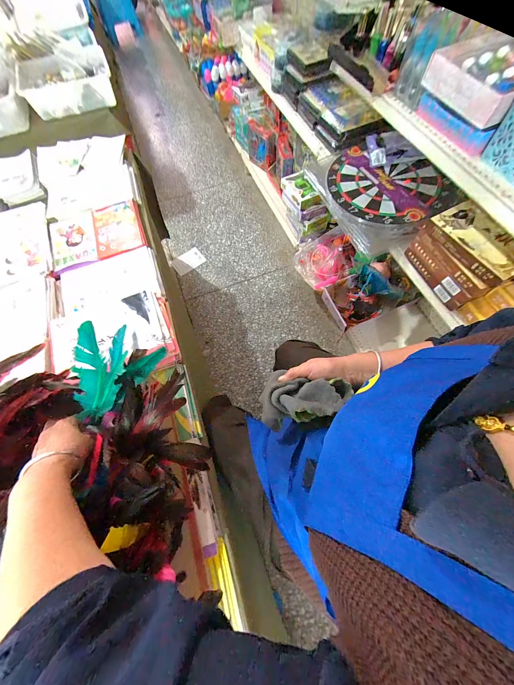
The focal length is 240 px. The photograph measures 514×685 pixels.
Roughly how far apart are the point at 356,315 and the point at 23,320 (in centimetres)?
109.1

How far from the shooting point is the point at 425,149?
1.702ft

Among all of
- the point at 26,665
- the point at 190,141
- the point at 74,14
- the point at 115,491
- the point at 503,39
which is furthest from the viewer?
the point at 190,141

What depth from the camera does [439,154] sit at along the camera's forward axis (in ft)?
1.635

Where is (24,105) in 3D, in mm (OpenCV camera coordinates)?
(-995, -1014, 1039)

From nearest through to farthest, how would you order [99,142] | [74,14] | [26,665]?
1. [26,665]
2. [99,142]
3. [74,14]

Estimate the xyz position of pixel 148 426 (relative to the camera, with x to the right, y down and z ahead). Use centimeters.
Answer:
(-15.6, 12.1, 34.8)

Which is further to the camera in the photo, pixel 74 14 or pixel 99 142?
pixel 74 14

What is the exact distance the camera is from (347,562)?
16.8cm

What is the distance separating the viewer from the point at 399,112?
0.553 meters

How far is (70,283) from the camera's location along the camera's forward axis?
2.190 ft

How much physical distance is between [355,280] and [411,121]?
0.605m

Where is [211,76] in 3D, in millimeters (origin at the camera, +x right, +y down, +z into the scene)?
(-308, -1789, 1632)

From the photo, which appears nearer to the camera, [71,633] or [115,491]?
[71,633]

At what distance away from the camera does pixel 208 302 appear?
1.312m

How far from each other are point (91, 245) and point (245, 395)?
2.633 feet

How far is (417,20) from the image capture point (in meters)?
0.509

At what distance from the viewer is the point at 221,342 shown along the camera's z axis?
1234 millimetres

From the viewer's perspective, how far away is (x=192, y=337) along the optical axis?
1.224m

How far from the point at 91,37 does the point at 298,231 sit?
4.404 feet

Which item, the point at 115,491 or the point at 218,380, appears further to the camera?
the point at 218,380

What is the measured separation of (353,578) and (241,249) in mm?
1491

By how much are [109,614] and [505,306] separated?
30.79 inches
